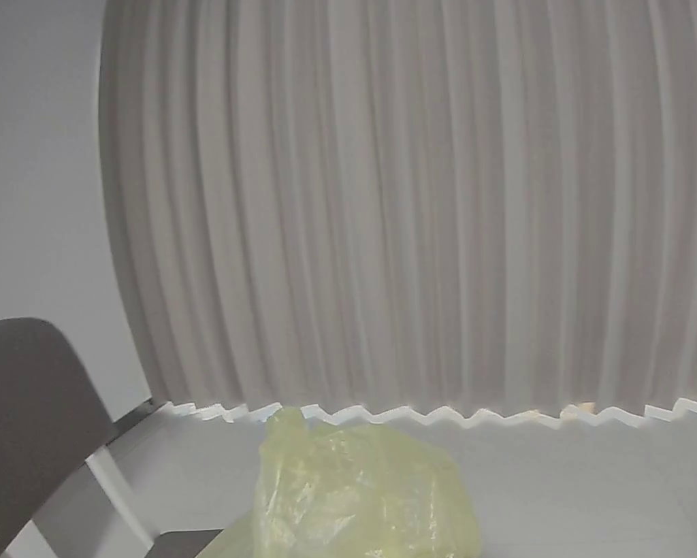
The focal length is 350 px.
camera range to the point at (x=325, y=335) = 61.5 inches
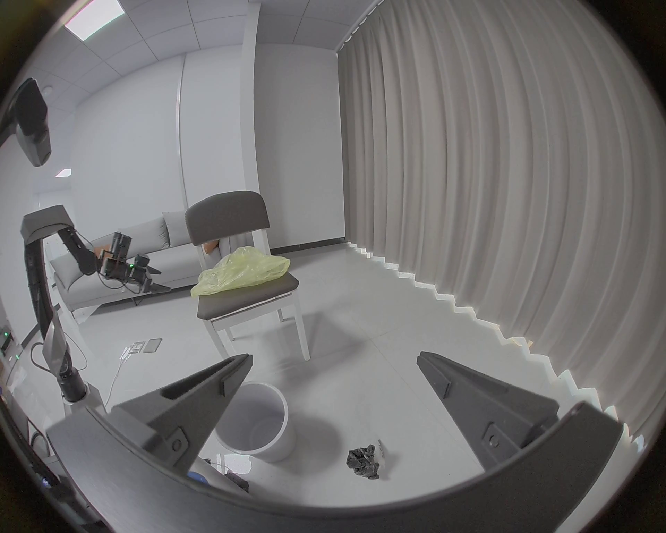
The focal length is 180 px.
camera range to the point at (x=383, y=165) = 61.7 inches
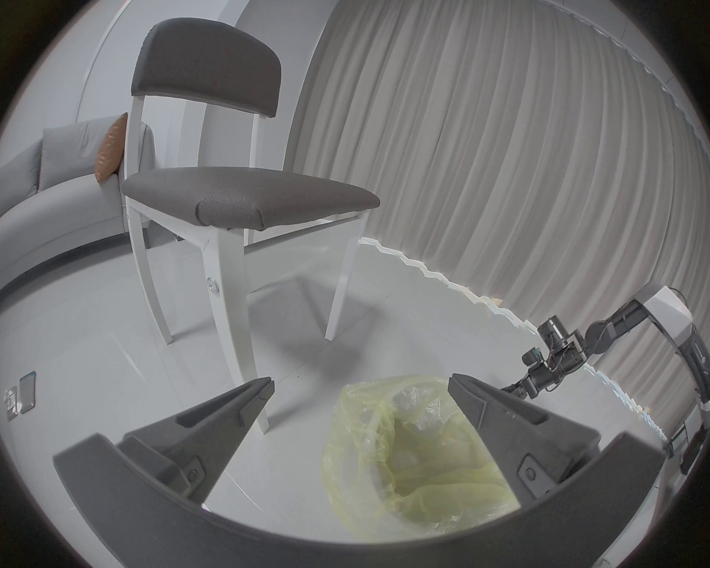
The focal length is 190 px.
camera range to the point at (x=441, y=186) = 46.4 inches
